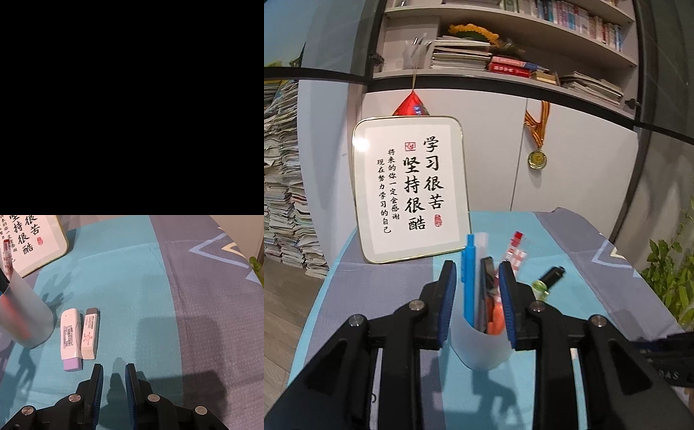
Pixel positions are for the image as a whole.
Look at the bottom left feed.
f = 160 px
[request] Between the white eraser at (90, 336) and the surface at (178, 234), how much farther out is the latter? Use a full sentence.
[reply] Depth-wise, the surface at (178, 234) exceeds the white eraser at (90, 336) by 9.1 cm.
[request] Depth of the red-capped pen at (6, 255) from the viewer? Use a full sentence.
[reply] From the viewpoint of this photo, the red-capped pen at (6, 255) is 12.1 cm away.
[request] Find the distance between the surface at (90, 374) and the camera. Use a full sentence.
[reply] In camera coordinates, the surface at (90, 374) has a depth of 15.8 cm.
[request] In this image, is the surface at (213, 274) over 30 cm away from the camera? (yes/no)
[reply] No.
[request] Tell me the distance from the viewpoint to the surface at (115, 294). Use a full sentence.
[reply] The image puts the surface at (115, 294) at a depth of 21.2 cm.
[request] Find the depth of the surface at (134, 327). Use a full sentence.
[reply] Looking through the camera, the surface at (134, 327) is about 18.0 cm away.
